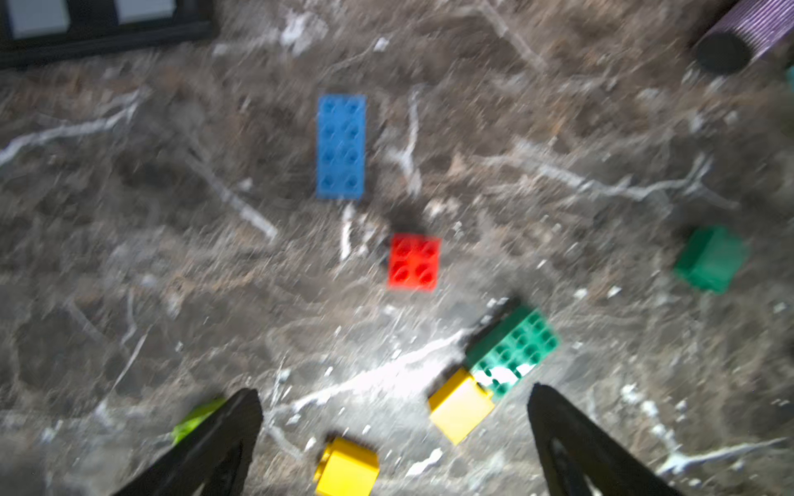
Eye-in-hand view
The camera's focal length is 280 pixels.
Q: Looking at the picture, what's the actual width of the long blue brick at pixel 342,146 in cm? Round it. Tell me briefly.
A: 3 cm or so.
